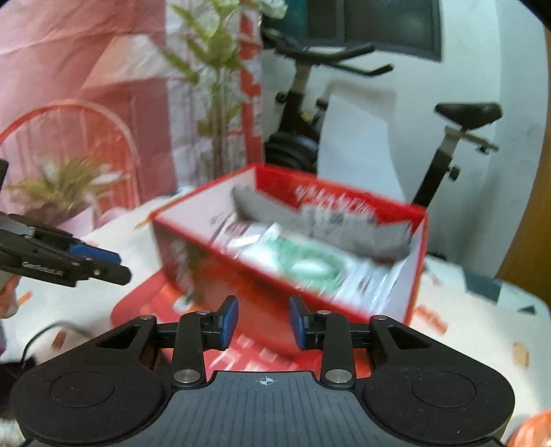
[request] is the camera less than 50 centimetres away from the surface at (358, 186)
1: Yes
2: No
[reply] 2
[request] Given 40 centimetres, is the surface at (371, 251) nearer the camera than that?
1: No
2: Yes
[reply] 2
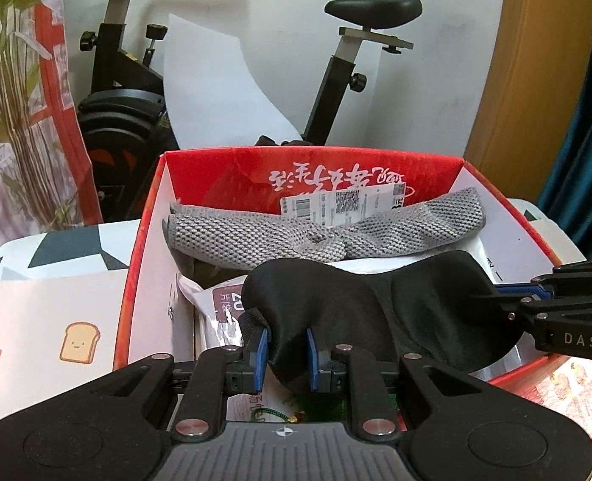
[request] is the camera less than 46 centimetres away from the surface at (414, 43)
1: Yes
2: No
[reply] 2
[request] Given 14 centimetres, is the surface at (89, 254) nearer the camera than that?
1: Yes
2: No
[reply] 2
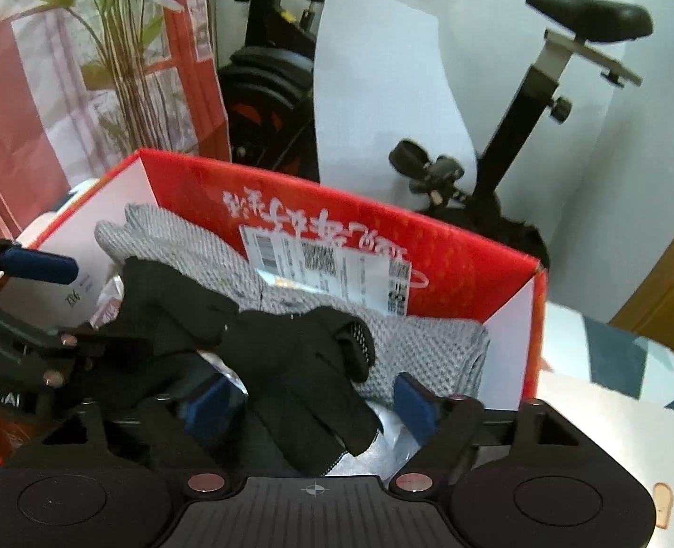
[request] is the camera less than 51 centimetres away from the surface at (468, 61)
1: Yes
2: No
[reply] 2
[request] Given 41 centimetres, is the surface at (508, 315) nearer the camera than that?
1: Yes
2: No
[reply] 1
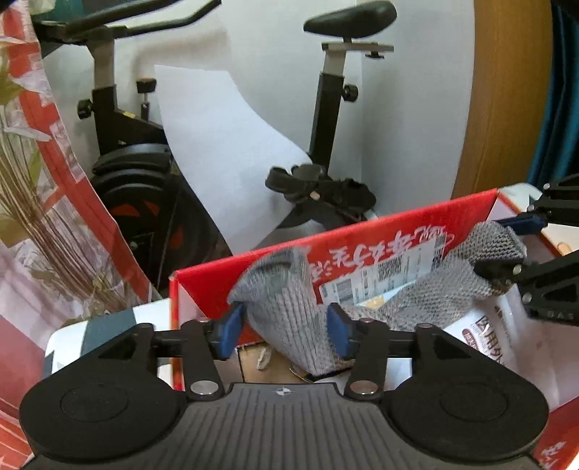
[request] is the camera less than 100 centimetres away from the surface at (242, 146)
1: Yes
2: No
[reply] 1
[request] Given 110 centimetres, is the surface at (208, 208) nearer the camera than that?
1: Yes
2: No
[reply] 1
